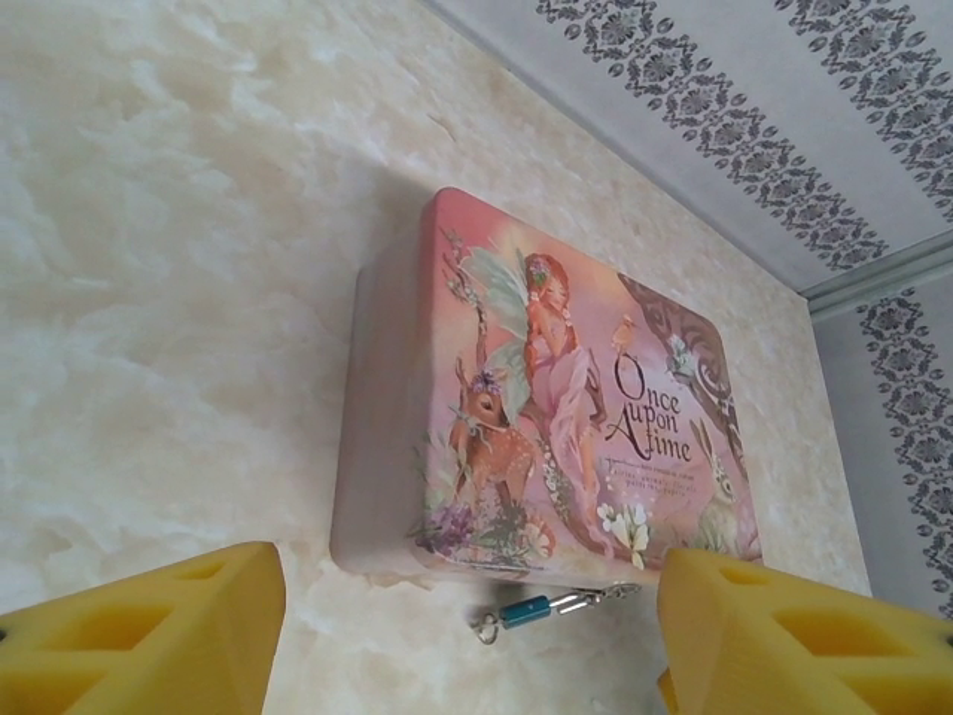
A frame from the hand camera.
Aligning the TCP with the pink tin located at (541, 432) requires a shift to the right.
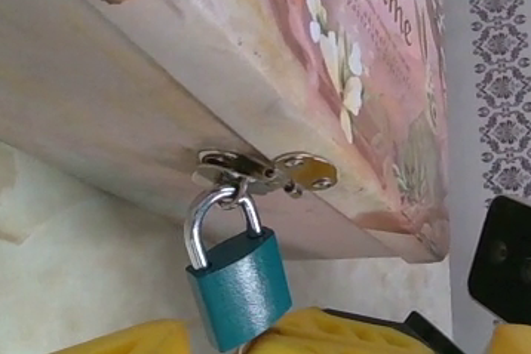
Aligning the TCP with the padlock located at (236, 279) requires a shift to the left.
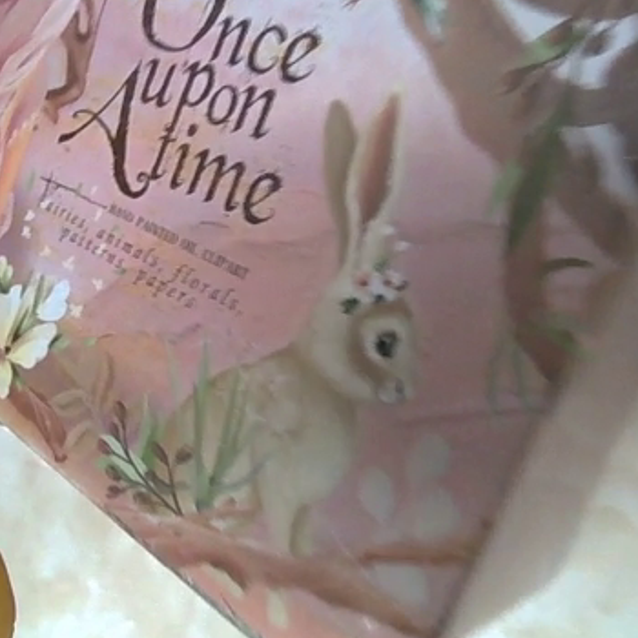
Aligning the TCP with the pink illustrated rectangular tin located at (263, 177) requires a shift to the left.
